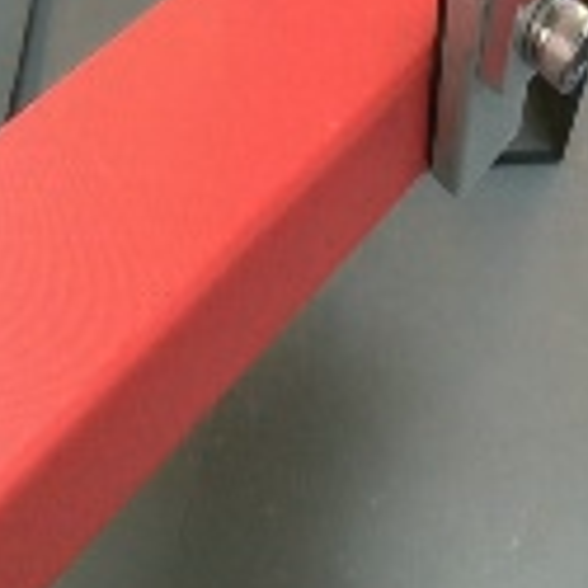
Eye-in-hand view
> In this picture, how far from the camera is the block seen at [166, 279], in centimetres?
11.2 cm
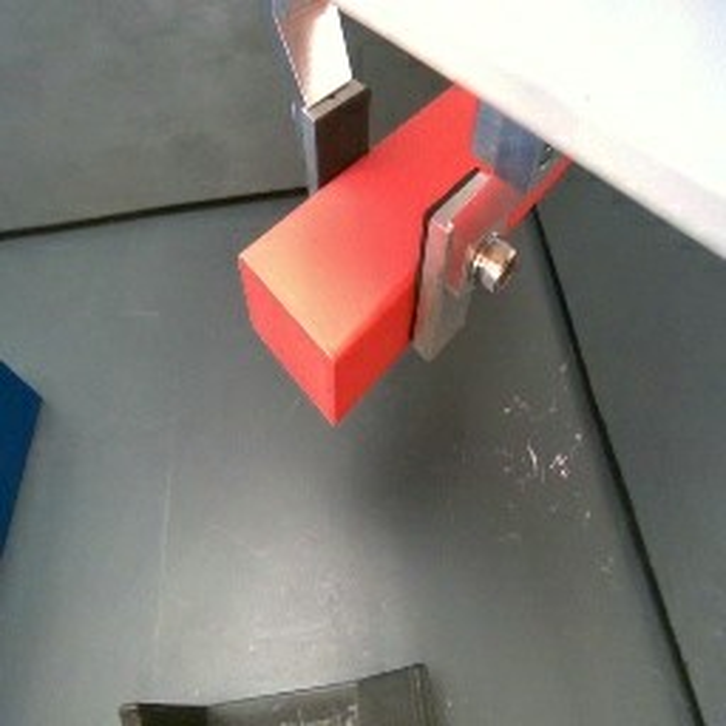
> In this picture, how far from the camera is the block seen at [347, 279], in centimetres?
12.8 cm
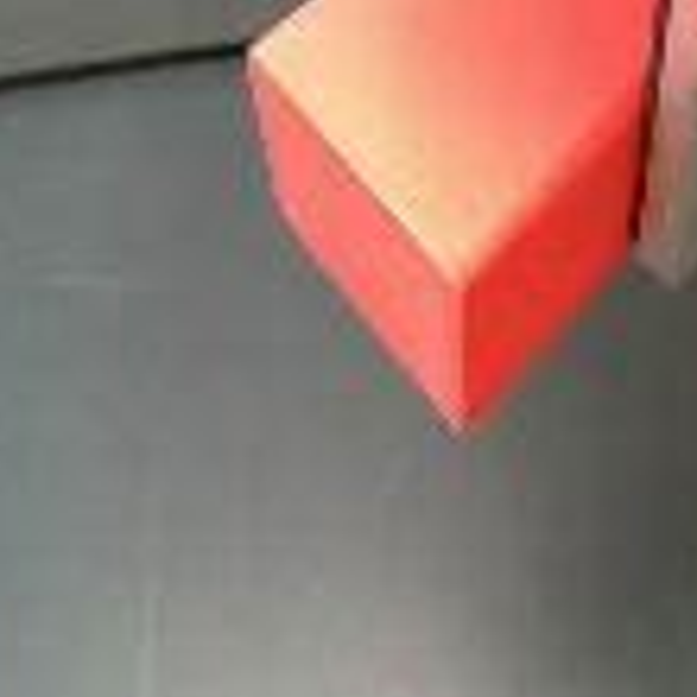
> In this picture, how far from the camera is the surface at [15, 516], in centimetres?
33.0 cm
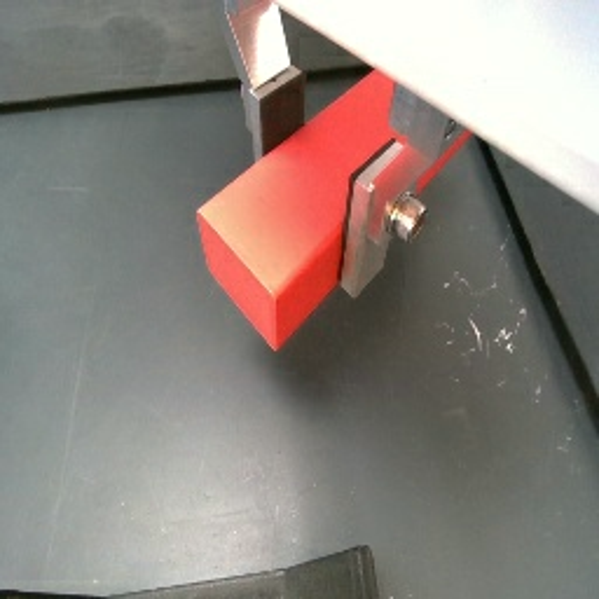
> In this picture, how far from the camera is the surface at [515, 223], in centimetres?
22.1 cm
